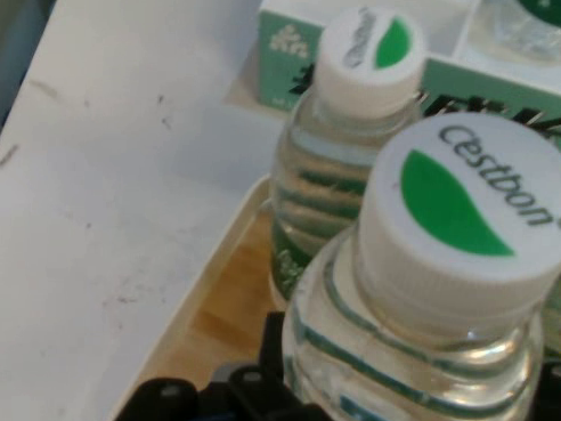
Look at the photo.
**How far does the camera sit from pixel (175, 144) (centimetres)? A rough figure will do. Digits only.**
43

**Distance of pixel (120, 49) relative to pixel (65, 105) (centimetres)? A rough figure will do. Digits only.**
6

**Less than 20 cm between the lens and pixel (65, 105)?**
no

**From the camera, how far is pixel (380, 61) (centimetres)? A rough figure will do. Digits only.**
21

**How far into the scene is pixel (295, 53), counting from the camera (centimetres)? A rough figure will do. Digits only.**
39

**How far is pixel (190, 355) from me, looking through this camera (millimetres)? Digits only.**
357

